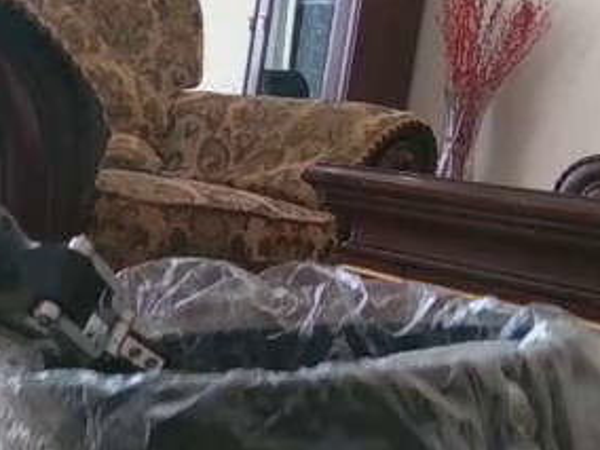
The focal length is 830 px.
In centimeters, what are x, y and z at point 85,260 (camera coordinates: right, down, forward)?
(-8.9, 1.5, 33.7)

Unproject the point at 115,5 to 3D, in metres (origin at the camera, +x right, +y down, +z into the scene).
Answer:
(-0.417, -0.489, 1.887)

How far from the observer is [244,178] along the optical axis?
5.660ft

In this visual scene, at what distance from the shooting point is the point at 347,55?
9.900 ft

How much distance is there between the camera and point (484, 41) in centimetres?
298.2

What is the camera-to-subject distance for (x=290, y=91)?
327.8 centimetres

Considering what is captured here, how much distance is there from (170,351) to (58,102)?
30.98 inches

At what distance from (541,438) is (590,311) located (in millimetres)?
521

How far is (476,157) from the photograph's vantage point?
3.13 meters

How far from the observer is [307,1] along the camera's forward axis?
10.689ft

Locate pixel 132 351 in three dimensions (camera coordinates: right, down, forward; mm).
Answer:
(-74, 56, 358)

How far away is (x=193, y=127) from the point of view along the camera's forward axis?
191.9 cm

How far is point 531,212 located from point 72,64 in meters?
0.64

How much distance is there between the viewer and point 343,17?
9.957 feet

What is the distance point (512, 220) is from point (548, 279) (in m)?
0.06

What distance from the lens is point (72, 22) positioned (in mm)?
1693
